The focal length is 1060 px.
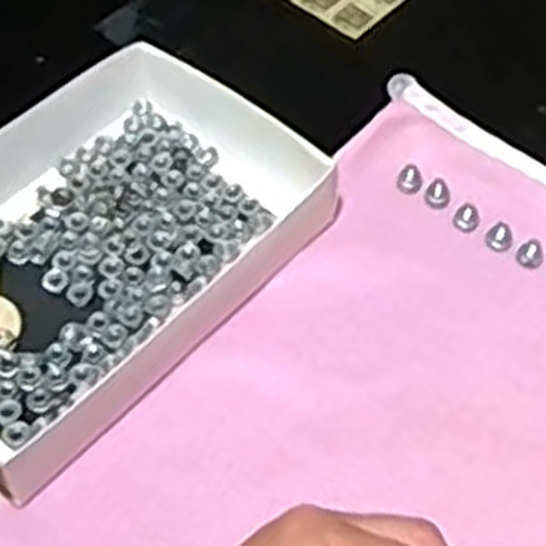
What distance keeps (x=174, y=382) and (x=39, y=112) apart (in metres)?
0.154

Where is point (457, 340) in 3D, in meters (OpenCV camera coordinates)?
(0.085, 0.031, 0.488)

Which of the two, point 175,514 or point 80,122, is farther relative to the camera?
point 80,122

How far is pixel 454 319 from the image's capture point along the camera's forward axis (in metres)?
0.495

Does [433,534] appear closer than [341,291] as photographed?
Yes

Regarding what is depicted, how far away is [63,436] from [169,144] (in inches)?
7.34

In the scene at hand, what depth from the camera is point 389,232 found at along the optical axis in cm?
52.2

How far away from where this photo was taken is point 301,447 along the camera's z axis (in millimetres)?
452

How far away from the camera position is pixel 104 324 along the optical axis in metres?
0.484

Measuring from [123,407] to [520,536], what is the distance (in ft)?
0.564

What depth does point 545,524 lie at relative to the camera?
436 mm

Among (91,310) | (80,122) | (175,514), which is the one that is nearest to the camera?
(175,514)

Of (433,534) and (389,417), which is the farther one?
(389,417)

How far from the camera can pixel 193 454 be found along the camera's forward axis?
0.447 m

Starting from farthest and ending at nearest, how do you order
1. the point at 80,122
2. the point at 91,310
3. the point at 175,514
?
1. the point at 80,122
2. the point at 91,310
3. the point at 175,514

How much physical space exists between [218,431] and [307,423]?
3.8 cm

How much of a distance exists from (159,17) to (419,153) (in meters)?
0.181

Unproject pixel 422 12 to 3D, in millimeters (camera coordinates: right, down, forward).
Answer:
(88, -154, 625)

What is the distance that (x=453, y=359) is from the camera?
0.482m

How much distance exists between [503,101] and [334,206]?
0.148 m

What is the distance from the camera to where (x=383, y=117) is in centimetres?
54.6

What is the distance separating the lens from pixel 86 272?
501 mm

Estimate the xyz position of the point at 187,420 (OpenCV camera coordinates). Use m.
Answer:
(-0.037, 0.063, 0.455)
